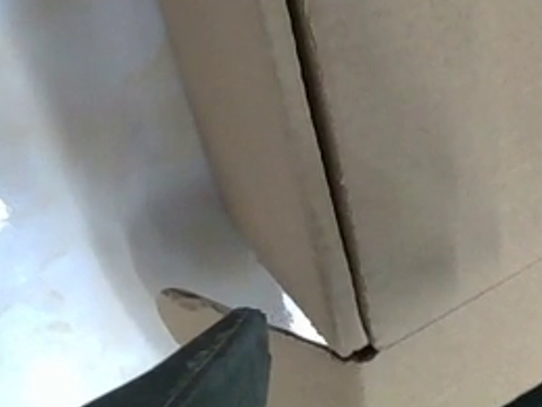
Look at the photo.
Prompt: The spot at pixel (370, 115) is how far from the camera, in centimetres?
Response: It's about 12.3 cm away.

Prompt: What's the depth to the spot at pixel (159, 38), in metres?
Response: Maybe 0.178 m.

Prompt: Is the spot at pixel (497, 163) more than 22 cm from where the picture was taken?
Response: nope

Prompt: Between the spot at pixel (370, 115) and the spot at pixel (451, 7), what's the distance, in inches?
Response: Close to 0.8 in.

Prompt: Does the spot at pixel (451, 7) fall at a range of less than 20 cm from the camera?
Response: yep

